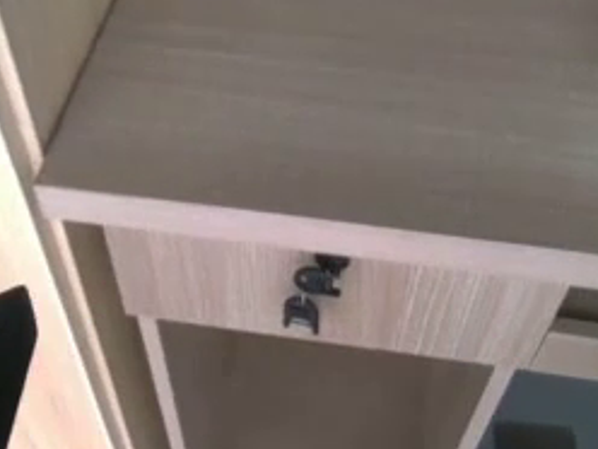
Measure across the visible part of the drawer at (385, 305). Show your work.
Actual span ~ 28.8 cm
Endpoints: (116, 270), (546, 327)
Span in pixels = sqrt((546 - 116)**2 + (327 - 270)**2) = 434 px
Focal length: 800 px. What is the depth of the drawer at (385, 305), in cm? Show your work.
Distance from the camera = focal length * actual span / span in pixels = 800 * 28.8 / 434 = 53.1 cm
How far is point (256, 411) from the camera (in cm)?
104.5
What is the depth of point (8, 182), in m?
0.47
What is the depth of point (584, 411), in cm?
120.1
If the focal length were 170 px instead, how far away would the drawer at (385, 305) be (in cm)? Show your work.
Distance from the camera = focal length * actual span / span in pixels = 170 * 28.8 / 434 = 11.3 cm
